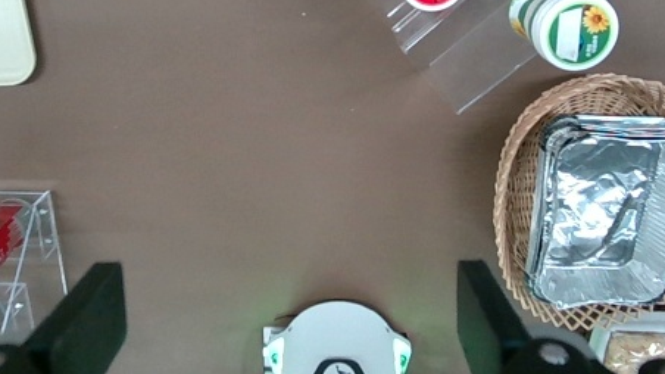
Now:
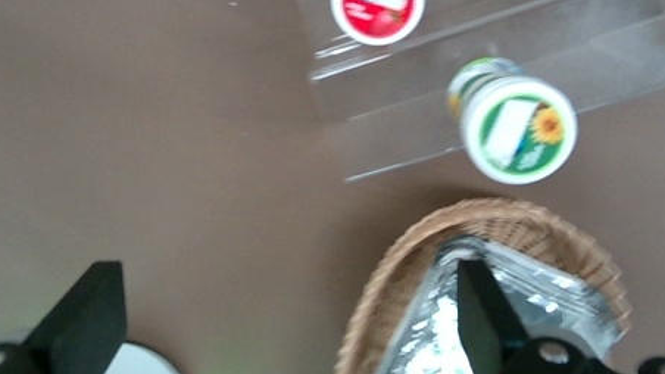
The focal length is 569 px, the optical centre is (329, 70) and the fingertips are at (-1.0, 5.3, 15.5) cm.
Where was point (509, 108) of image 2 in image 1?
[563, 19]
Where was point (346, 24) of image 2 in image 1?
[417, 2]
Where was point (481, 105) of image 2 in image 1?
[542, 25]
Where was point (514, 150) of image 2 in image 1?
[578, 46]
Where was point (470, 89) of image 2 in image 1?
[527, 13]
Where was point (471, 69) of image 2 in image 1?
out of view
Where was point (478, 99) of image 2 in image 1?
[538, 21]
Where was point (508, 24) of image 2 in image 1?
out of view
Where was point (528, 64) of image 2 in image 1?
out of view
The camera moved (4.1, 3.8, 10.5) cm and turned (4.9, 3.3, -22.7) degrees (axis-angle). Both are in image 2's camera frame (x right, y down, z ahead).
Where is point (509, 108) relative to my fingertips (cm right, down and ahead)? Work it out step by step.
Match in image 1: (563, 19)
Lens distortion: small
With the camera's turn undone = (563, 19) rotated by (-4.9, -3.3, 22.7) degrees = (519, 153)
Shift in y = 153 - 108 = 45 px
Pixels from centre = 153 - 70 = 83 px
Depth = (focal length × move down - pixels from centre × move ahead) / shift = (569 × 3.8 - 83 × 10.5) / 45 = (2162.2 - 871.5) / 45 = 1290.7 / 45 = 28.7 cm
Right of the camera = (x - centre x) × depth / focal length = (509 - 329) × 28.7 / 569 = 9.1 cm
Down from the camera = (y - centre y) × depth / focal length = (108 - 70) × 28.7 / 569 = 1.9 cm
Offset = (right, down, depth) - fingertips = (9.1, 1.9, 28.7) - (-1.0, 5.3, 15.5) = (10.1, -3.4, 13.2) cm
Would the fingertips close on that exact spot? no
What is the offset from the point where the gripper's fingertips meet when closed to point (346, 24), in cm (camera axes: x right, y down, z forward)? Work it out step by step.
Match in image 1: (417, 2)
Lens distortion: small
With the camera's turn undone = (417, 2) rotated by (-4.9, -3.3, 22.7) degrees = (394, 82)
Shift in y = 82 - 24 = 58 px
Pixels from centre = 82 - 70 = 12 px
Depth = (focal length × move down - pixels from centre × move ahead) / shift = (569 × 3.8 - 12 × 10.5) / 58 = (2162.2 - 126) / 58 = 2036.2 / 58 = 35.1 cm
Right of the camera = (x - centre x) × depth / focal length = (346 - 329) × 35.1 / 569 = 1.0 cm
Down from the camera = (y - centre y) × depth / focal length = (24 - 70) × 35.1 / 569 = -2.8 cm
Offset = (right, down, depth) - fingertips = (1.0, -2.8, 35.1) - (-1.0, 5.3, 15.5) = (2.0, -8.1, 19.6) cm
Would the fingertips close on that exact spot? no
